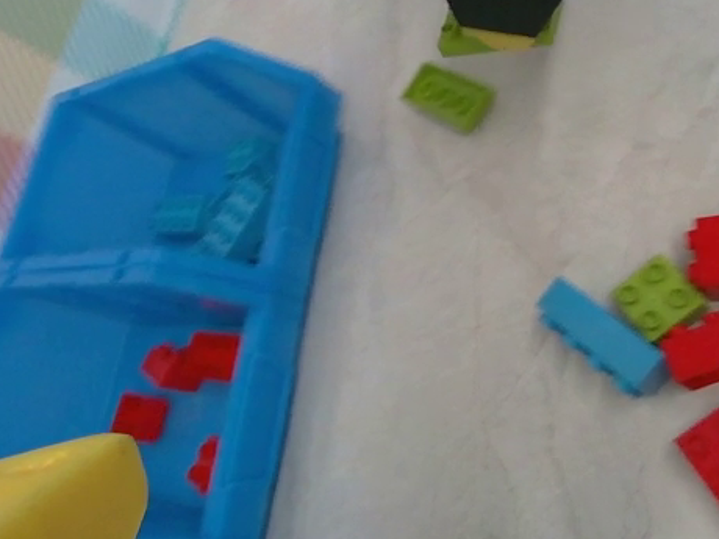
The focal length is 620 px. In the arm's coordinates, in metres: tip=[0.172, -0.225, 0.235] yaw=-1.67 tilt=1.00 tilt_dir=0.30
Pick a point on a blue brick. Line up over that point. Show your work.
Blue brick: pixel (615, 349)
Going straight down, the gripper lands at: (711, 493)
Gap right in the picture ≈ -0.025 m
Gap up in the picture ≈ 0.060 m
Picture right, in the arm's axes = (cos(yaw), sin(yaw)) = (cos(-1.67), sin(-1.67)) = (-0.099, -0.995)
Picture up, in the arm's axes = (-sin(yaw), cos(yaw)) = (0.995, -0.099)
Move = gap right × picture right + gap up × picture up = -0.025 × (-0.099, -0.995) + 0.060 × (0.995, -0.099) = (0.062, 0.019) m
Target = tip + move = (0.172, -0.225) + (0.062, 0.019) = (0.234, -0.206) m
Length of the move = √(0.062² + 0.019²) = 0.065 m
Already lined up (within 0.02 m)? 0.065 ≥ 0.02, so no
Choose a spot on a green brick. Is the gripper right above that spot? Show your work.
Green brick: pixel (657, 299)
Going straight down, the gripper lands at: (711, 493)
Gap right in the picture ≈ -0.005 m
Gap up in the picture ≈ 0.083 m
Picture right, in the arm's axes = (cos(yaw), sin(yaw)) = (cos(-1.67), sin(-1.67)) = (-0.099, -0.995)
Picture up, in the arm's axes = (-sin(yaw), cos(yaw)) = (0.995, -0.099)
Move = gap right × picture right + gap up × picture up = -0.005 × (-0.099, -0.995) + 0.083 × (0.995, -0.099) = (0.083, -0.003) m
Target = tip + move = (0.172, -0.225) + (0.083, -0.003) = (0.255, -0.228) m
Length of the move = √(0.083² + (-0.003)²) = 0.083 m
Lined up (within 0.02 m)? 0.083 ≥ 0.02, so no
